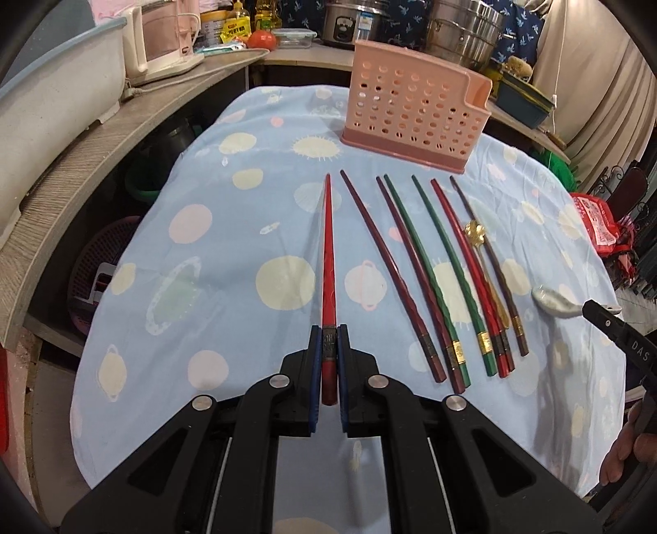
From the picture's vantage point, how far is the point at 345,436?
13.7cm

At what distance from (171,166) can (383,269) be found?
1.819 feet

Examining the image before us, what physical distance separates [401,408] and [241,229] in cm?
20.2

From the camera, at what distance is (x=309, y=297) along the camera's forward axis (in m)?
0.19

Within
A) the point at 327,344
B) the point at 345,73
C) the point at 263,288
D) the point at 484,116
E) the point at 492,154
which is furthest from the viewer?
the point at 345,73

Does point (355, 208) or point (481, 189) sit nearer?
point (355, 208)

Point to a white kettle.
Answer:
(160, 41)

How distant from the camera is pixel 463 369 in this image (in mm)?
166

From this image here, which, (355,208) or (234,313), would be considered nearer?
(234,313)

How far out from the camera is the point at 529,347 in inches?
7.12

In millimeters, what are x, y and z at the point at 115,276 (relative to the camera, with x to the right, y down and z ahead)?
(-202, 10, 176)

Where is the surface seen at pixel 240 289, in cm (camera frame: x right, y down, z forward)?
(-6.8, 1.8, 18.7)

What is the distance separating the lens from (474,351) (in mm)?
178

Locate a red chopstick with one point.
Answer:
(329, 254)

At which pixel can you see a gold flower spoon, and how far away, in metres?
(476,231), 0.239 metres

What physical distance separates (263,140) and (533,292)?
385 mm

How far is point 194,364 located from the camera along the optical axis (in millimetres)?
149

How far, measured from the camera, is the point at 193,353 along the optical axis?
15.4 cm

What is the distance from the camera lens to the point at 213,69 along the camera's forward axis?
0.35 m

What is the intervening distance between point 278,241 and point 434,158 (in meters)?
0.24

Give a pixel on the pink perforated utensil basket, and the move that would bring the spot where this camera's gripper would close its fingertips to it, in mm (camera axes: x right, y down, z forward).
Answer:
(414, 110), offset (105, -225, 123)
